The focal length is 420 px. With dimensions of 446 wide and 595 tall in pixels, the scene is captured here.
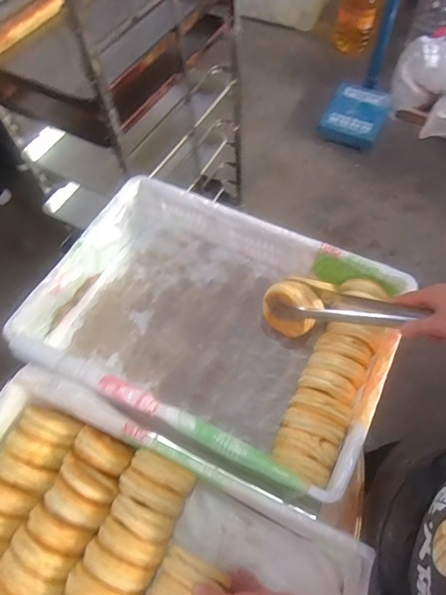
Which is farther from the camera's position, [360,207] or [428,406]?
[360,207]

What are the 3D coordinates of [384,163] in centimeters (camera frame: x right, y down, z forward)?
(84.2, -69.2, 216.1)

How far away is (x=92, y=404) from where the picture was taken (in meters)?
0.638

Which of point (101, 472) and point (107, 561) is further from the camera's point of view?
point (101, 472)

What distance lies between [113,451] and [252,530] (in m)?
0.248

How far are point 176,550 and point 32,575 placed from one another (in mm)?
191

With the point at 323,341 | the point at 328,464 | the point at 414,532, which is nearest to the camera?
the point at 414,532

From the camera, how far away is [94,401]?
64.2cm

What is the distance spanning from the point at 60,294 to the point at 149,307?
0.170 metres

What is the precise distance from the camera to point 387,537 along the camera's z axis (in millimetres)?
451

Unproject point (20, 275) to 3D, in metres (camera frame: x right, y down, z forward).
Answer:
(-0.903, -0.093, 1.937)

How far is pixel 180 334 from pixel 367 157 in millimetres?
1829

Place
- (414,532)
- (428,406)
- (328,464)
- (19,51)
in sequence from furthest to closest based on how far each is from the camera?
(428,406) > (19,51) > (328,464) > (414,532)

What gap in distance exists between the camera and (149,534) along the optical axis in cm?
55.9

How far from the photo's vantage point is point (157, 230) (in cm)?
94.2

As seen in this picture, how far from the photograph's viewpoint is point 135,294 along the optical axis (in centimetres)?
87.4

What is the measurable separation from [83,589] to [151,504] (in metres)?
0.128

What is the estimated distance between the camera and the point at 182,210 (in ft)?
2.889

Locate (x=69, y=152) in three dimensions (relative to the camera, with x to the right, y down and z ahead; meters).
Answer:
(-0.433, -0.408, 1.240)

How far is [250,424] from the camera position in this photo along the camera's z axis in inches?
28.44

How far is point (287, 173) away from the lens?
7.113 ft

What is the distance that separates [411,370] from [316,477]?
1.103 meters

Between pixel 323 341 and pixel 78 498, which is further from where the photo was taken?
pixel 323 341
